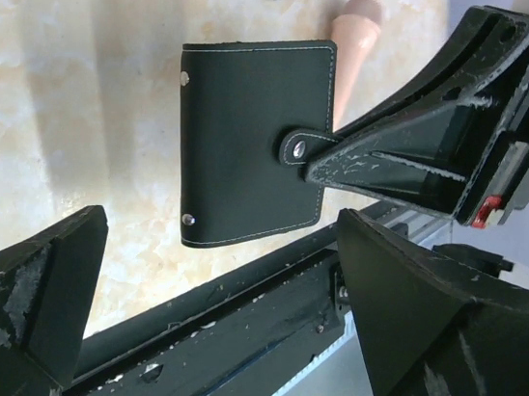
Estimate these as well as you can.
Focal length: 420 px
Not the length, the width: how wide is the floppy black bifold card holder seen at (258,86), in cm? about 8.0 centimetres
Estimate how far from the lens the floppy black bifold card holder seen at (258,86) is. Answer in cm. about 20.0 centimetres
